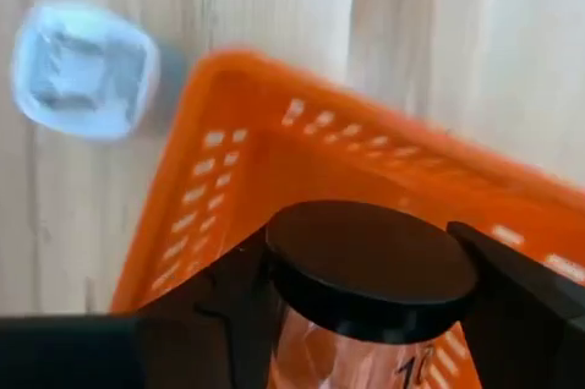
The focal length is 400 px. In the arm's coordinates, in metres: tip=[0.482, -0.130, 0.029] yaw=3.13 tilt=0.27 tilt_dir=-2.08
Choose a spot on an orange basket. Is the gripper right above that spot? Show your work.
Orange basket: pixel (283, 142)
Going straight down, the gripper lands at: (366, 239)
Gap right in the image ≈ -0.022 m
Gap up in the image ≈ 0.026 m
Image right, in the arm's axes = (cos(yaw), sin(yaw)) = (cos(3.13), sin(3.13)) = (-1.000, 0.012)
Image up, in the arm's axes = (-sin(yaw), cos(yaw)) = (-0.012, -1.000)
Move = gap right · image right + gap up · image up = -0.022 · (-1.000, 0.012) + 0.026 · (-0.012, -1.000) = (0.022, -0.026) m
New position = tip + move = (0.482, -0.130) + (0.022, -0.026) = (0.504, -0.156) m
Length of the move = √(0.022² + (-0.026)²) = 0.034 m
Lined up (within 0.02 m)? 0.034 ≥ 0.02, so no
